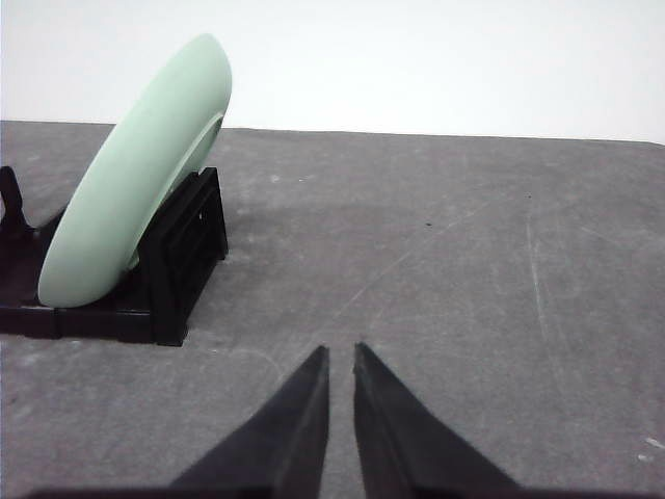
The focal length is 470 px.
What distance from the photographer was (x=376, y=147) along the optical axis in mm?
643

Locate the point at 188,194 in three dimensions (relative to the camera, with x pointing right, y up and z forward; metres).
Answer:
(-0.101, 0.035, 0.310)

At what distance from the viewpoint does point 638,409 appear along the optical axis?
0.877 ft

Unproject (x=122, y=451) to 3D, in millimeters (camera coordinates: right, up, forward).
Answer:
(-111, -103, 239)

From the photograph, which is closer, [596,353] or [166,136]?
[166,136]

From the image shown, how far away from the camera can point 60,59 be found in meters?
0.674

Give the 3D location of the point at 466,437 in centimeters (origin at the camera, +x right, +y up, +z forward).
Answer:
(6.6, -10.0, 25.0)

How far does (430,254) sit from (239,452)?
34.7cm

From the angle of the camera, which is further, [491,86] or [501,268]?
[491,86]

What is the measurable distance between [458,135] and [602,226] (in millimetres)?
287

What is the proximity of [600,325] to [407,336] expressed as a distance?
136 mm

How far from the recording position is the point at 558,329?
0.326 metres

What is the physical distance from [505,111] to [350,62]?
23.1cm

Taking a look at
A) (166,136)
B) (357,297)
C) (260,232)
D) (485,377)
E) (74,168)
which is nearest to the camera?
(166,136)

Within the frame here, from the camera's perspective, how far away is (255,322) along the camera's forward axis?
1.071 feet

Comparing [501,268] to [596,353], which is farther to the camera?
[501,268]

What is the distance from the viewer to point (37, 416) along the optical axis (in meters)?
0.256

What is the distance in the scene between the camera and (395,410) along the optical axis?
8.9 centimetres

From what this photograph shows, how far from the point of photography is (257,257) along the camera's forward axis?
1.309ft

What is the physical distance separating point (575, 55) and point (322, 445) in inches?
26.98

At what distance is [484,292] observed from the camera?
0.361 m

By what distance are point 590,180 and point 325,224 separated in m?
0.328

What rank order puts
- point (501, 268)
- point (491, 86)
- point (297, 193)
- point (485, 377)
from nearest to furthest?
point (485, 377) < point (501, 268) < point (297, 193) < point (491, 86)
